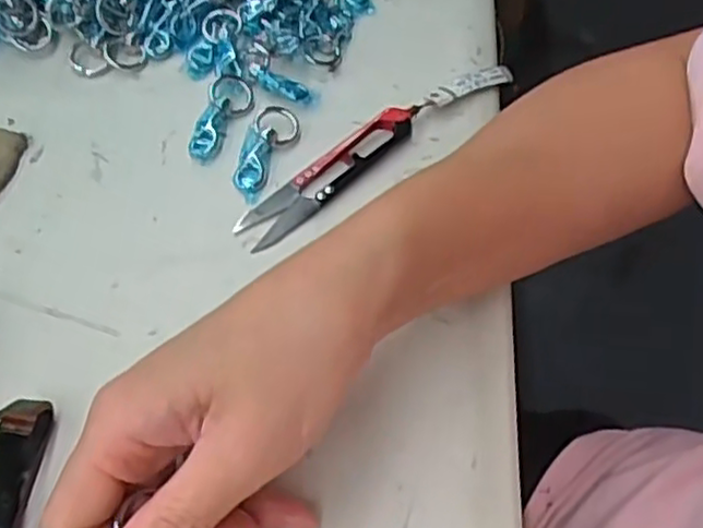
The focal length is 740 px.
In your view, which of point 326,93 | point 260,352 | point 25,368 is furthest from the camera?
point 326,93

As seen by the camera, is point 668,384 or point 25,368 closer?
point 25,368

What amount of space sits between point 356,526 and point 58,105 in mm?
266

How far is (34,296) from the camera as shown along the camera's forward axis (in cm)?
32.2

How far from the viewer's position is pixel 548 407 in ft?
1.59

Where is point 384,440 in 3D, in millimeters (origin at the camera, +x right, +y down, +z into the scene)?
(13, 68, 287)

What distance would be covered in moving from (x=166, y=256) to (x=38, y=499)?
115 millimetres

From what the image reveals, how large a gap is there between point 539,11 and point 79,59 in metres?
1.18

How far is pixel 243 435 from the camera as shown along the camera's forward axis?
217 millimetres

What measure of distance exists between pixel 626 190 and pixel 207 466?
211mm

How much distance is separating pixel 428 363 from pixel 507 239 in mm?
61

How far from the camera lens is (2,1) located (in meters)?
0.40

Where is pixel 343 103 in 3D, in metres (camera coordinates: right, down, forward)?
(-0.004, -0.086, 0.393)

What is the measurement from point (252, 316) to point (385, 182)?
15.3cm

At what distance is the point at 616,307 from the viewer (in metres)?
0.44

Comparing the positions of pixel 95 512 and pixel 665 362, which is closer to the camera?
pixel 95 512

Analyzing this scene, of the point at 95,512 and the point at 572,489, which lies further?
the point at 572,489

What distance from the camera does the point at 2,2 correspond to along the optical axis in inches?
15.60

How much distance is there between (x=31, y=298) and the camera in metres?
0.32

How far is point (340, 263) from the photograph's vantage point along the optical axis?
240mm

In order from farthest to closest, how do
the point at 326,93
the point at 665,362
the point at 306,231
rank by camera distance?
the point at 665,362
the point at 326,93
the point at 306,231

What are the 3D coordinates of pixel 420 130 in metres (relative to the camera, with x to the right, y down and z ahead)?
(0.035, -0.068, 0.375)

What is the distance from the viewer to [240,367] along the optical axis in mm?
217
